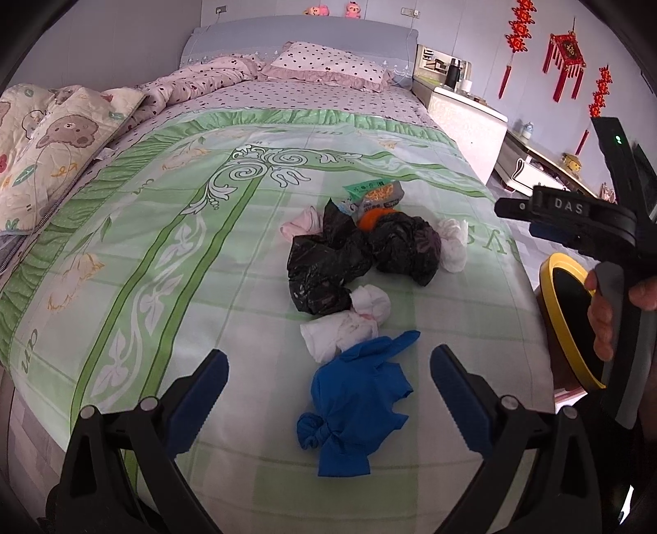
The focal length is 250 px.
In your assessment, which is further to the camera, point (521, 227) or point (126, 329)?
point (521, 227)

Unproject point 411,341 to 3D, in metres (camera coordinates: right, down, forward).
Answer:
(0.074, 0.054, 0.211)

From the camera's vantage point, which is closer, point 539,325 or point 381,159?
point 539,325

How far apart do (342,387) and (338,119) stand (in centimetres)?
72.0

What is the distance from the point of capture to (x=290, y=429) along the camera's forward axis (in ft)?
0.550

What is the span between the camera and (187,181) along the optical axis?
37.7cm

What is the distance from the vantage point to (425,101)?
102.8 centimetres

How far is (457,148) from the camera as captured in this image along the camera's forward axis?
2.071ft

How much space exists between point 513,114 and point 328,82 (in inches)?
73.69

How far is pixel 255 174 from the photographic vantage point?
396mm

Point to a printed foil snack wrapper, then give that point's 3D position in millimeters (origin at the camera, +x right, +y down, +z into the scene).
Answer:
(376, 193), at (63, -113, 314)

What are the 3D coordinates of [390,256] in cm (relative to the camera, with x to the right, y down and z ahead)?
(6.2, -2.4, 24.8)

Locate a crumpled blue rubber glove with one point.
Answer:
(353, 407)

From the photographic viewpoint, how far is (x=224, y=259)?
26.8 cm

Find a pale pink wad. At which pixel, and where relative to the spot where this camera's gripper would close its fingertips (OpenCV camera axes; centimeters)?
[304,222], offset (-2.6, -9.7, 13.8)

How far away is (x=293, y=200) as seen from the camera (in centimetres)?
35.2

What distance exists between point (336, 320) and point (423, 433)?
12.3cm

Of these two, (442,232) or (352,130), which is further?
(352,130)

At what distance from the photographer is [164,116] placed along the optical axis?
26.32 inches

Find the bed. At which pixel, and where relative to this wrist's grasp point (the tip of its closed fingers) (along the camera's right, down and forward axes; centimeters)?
(164, 230), offset (-22.4, -10.2, 15.8)

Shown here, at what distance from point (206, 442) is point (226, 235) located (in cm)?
23.3

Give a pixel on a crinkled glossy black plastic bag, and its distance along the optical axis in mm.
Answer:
(325,267), 212 mm
